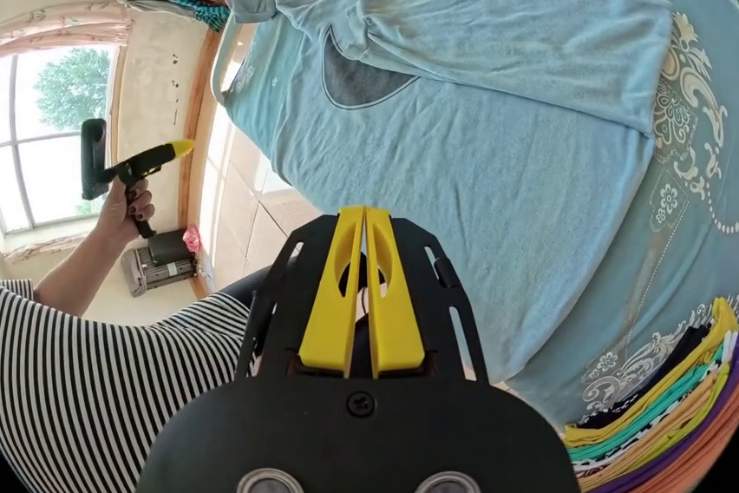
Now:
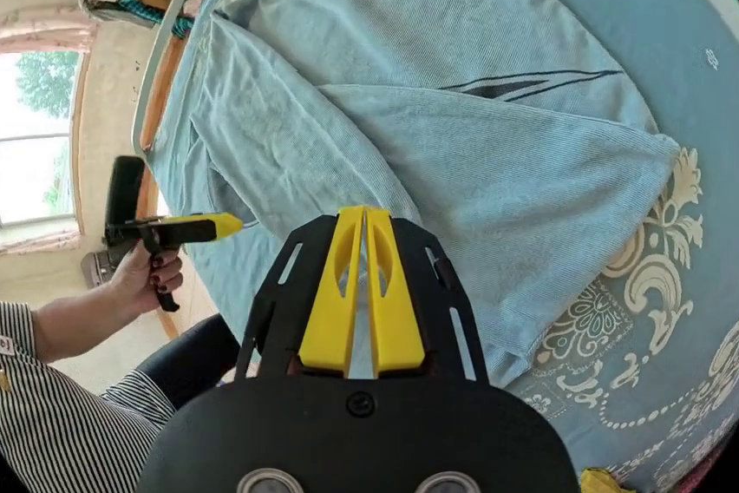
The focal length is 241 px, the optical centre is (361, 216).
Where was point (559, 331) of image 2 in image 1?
[658, 118]
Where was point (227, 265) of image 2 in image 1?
[353, 147]
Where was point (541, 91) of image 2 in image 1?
out of view
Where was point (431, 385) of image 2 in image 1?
on the gripper
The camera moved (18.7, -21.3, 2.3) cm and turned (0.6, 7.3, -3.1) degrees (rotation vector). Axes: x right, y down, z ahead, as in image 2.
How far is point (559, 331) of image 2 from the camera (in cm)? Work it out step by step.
In image 1: (658, 118)
Lens distortion: too large to triangulate
Depth by eye ≈ 16.8 cm
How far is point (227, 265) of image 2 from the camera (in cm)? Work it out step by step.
In image 1: (353, 147)
Lens distortion: too large to triangulate
Depth by eye ≈ 40.5 cm
